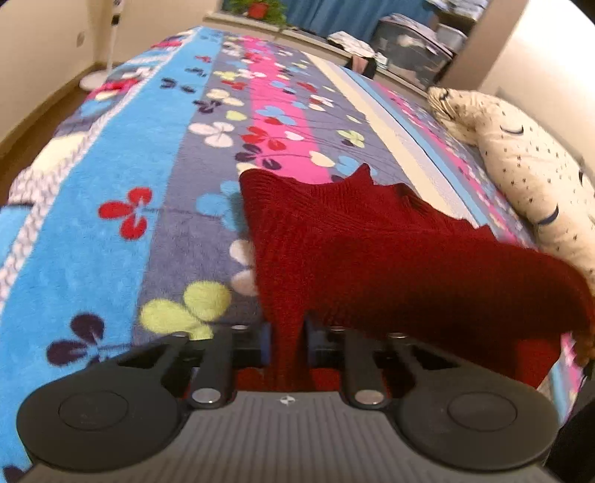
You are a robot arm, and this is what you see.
<question>Where in the image do you see the patterned bed blanket, and how far from the camera (in m)? Don't guess: give N/A if it isn't shown.</question>
<answer>column 130, row 222, 0.212 meters</answer>
<question>Find the cream spotted pillow. Give the pixel, then the depth in m. Don't guess: give N/A if it isn't shown.</question>
<answer>column 521, row 167, 0.853 meters</answer>
<question>So how far away from us is the spot at pixel column 231, row 21 in this picture? Reply in plain English.</question>
<answer>Roughly 1.338 meters from the viewpoint.</answer>
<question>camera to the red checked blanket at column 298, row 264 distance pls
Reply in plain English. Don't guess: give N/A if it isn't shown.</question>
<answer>N/A</answer>
